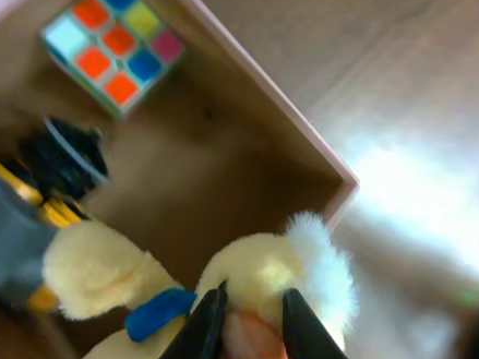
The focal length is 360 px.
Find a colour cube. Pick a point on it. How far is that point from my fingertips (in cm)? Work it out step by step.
Where the fingertips would meet: pixel (253, 307), depth ≈ 9.5 cm
Colour cube: pixel (114, 45), depth ≈ 19.7 cm
Ahead = object depth − fingertip depth = 19.7 − 9.5 = 10.2 cm
Right of the fingertips ≈ -7.9 cm
Down from the fingertips ≈ -11.0 cm
Distance = √(ahead² + right² + down²) = √(10.2² + (-7.9)² + (-11.0)²) = 17.0 cm
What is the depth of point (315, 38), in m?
0.312
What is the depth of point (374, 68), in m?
0.337
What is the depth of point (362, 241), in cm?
33.4
